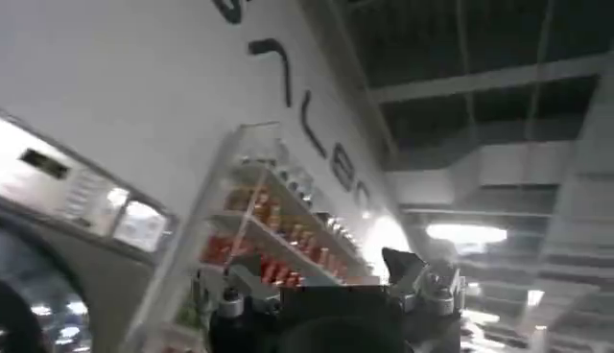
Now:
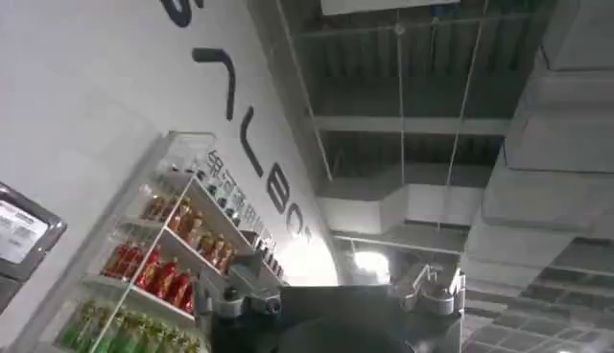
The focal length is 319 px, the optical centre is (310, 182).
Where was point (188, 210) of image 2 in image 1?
[266, 198]
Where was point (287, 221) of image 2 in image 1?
[355, 199]
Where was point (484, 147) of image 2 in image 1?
[571, 91]
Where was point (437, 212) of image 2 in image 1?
[519, 173]
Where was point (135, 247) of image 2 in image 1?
[224, 236]
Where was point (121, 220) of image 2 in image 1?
[208, 212]
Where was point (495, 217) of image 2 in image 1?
[591, 170]
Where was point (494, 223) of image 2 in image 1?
[591, 177]
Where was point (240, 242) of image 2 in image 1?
[314, 223]
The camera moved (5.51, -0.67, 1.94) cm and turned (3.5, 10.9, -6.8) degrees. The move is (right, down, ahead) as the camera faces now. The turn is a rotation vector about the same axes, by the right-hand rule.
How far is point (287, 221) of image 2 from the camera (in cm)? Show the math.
In image 1: (355, 199)
Lens distortion: small
With the camera's turn undone = (355, 199) rotated by (-3.5, -10.9, 6.8) degrees = (291, 220)
Parallax in x = 291 - 287 = 4 px, too small to triangulate
Depth ≈ 420.2 cm
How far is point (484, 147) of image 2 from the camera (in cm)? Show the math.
In image 1: (571, 91)
Lens distortion: small
With the camera's turn undone = (571, 91) rotated by (-3.5, -10.9, 6.8) degrees = (487, 145)
Parallax in x = 487 - 484 = 3 px, too small to triangulate
Depth ≈ 460.2 cm
